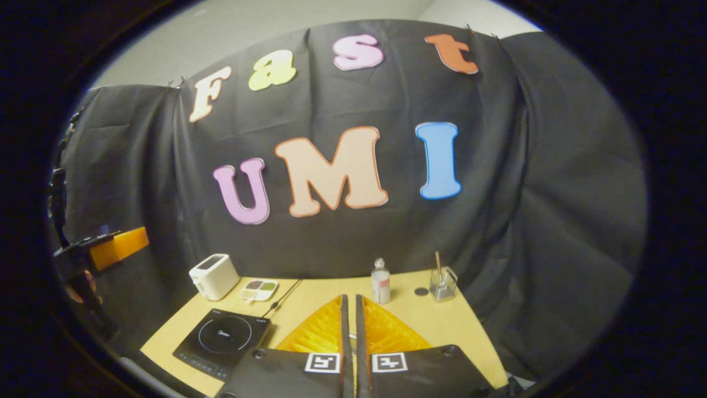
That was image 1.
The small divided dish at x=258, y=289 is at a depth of 72.9 centimetres.
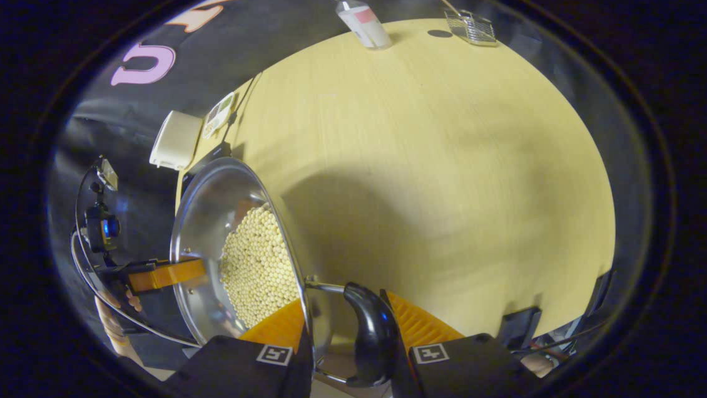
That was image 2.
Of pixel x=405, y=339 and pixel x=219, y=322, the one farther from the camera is pixel x=219, y=322.
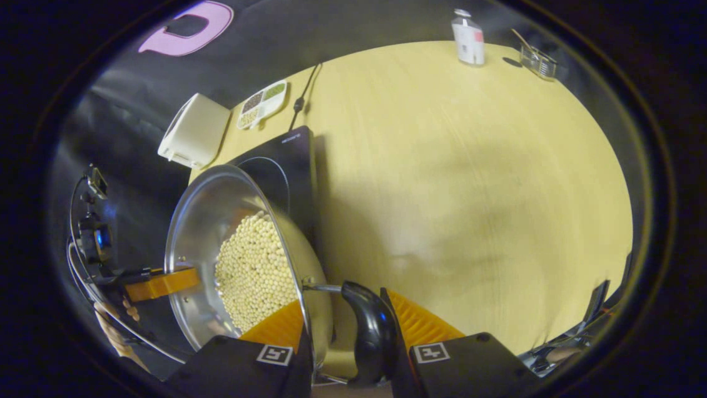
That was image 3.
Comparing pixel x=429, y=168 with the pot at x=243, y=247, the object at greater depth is pixel x=429, y=168.
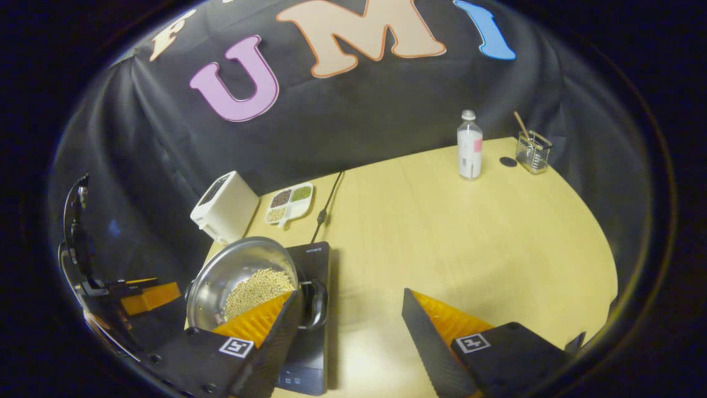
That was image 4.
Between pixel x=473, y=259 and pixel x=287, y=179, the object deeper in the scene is pixel x=287, y=179.
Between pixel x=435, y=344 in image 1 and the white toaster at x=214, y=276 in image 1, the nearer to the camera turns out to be pixel x=435, y=344 in image 1.
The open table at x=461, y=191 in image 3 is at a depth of 24.2 centimetres.
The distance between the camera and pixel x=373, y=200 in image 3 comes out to 28.4 centimetres.
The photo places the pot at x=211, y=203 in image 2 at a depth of 22.5 centimetres.
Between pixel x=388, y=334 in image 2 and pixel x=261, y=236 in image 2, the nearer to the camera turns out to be pixel x=388, y=334 in image 2.
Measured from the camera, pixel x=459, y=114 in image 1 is 63.9 centimetres away.
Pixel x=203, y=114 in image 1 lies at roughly 66.8 centimetres from the camera.
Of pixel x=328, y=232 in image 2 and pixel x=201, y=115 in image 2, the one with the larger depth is pixel x=201, y=115 in image 2.
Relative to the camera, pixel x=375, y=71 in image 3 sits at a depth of 37.0 centimetres.
